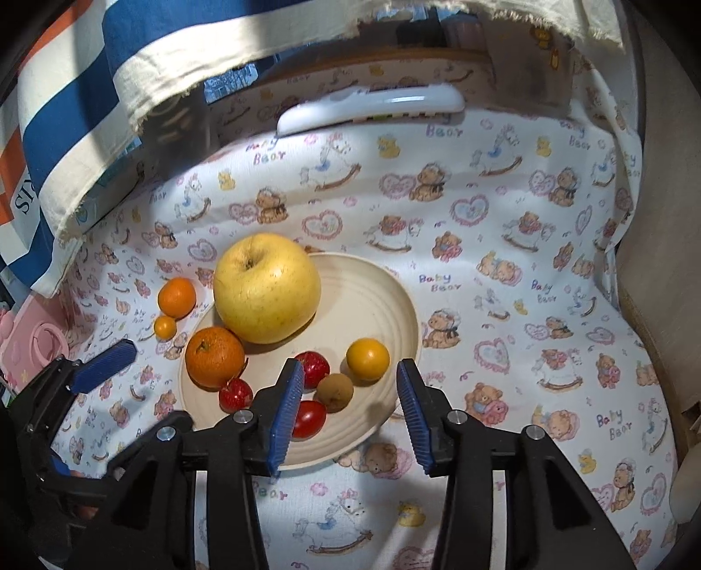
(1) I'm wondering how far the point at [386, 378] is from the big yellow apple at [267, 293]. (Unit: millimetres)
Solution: Around 97 mm
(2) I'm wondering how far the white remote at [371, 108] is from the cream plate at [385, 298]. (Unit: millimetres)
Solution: Around 150 mm
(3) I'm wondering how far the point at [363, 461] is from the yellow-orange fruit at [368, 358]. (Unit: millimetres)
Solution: Around 66 mm
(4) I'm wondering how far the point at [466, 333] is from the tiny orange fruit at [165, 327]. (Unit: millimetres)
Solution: Around 297 mm
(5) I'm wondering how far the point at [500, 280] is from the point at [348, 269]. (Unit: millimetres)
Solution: Around 154 mm
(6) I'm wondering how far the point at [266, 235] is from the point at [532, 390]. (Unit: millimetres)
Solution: Around 234 mm
